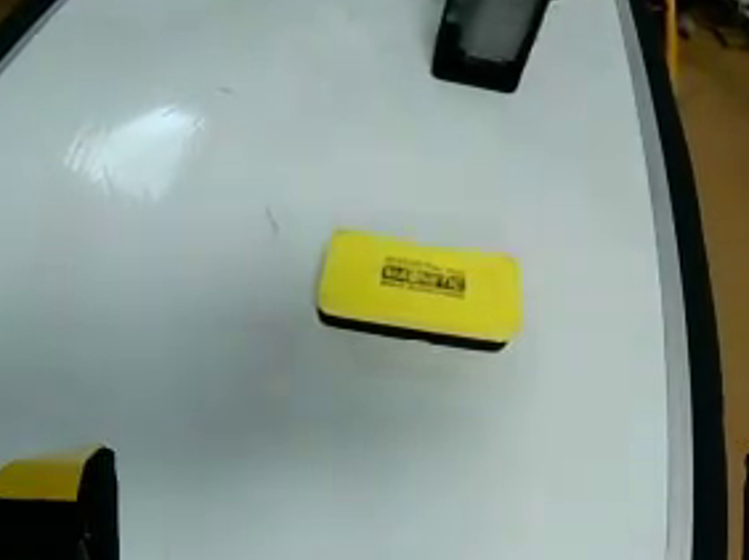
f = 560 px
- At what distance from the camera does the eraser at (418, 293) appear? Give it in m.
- 0.297 m
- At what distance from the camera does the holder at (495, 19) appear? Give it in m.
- 0.388 m
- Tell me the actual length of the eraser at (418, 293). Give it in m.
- 0.111 m
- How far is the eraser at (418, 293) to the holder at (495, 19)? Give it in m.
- 0.212 m
